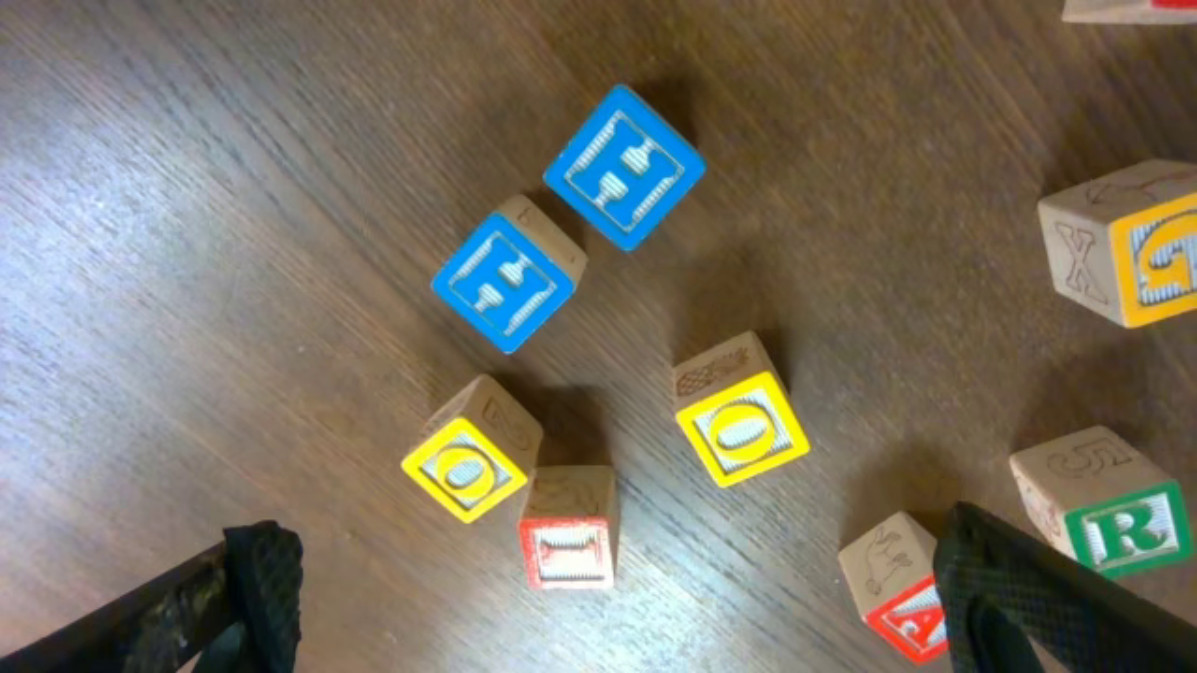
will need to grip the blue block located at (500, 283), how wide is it around 30 mm
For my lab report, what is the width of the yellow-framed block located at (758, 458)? around 30 mm
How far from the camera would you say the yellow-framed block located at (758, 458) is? around 180 mm
